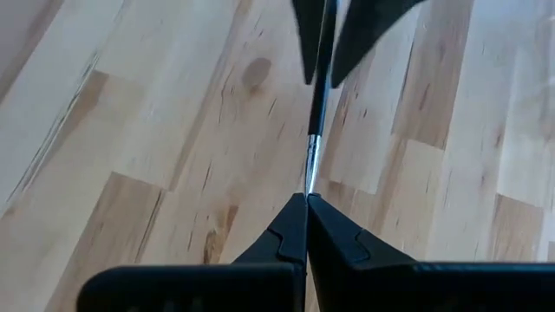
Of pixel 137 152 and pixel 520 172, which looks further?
pixel 520 172

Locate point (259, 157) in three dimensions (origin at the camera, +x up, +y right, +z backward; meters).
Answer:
(0.000, -0.016, -0.197)

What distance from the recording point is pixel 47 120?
7.48 inches

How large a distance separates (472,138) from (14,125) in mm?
327

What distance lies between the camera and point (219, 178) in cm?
19.2

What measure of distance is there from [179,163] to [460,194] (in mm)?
202

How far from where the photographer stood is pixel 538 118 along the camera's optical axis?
223 millimetres

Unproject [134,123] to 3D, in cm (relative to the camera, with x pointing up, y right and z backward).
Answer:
(2.3, -10.2, -19.5)

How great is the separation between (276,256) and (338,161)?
14.8 centimetres

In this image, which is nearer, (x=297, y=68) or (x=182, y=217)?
(x=182, y=217)

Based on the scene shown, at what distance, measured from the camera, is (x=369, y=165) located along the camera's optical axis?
0.203 m

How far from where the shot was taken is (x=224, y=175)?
7.57 inches

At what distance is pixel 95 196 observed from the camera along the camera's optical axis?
0.598 feet

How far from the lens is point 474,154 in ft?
0.694

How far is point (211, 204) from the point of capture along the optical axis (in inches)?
7.38

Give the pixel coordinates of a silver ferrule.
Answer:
(313,165)

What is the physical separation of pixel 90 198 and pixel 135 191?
0.029 metres

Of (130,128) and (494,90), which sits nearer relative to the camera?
(130,128)
